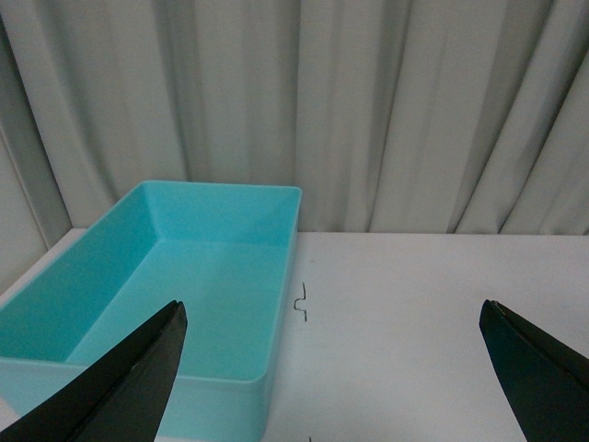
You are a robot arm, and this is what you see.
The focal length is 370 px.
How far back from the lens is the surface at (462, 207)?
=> Around 60.1 cm.
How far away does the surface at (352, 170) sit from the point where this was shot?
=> Around 54.8 cm.
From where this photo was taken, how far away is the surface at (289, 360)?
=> Around 39.8 cm.
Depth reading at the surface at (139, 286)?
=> Around 49.6 cm.
